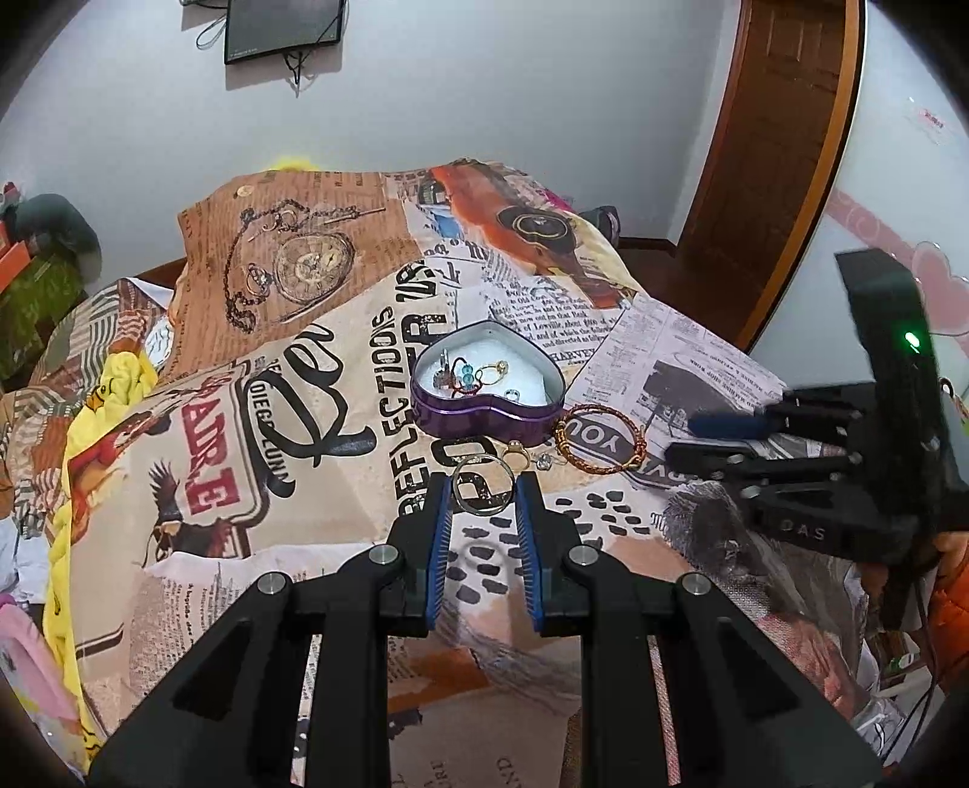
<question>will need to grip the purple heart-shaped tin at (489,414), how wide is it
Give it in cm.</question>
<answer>roughly 10.1 cm</answer>
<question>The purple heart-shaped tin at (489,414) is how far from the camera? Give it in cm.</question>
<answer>roughly 23.2 cm</answer>
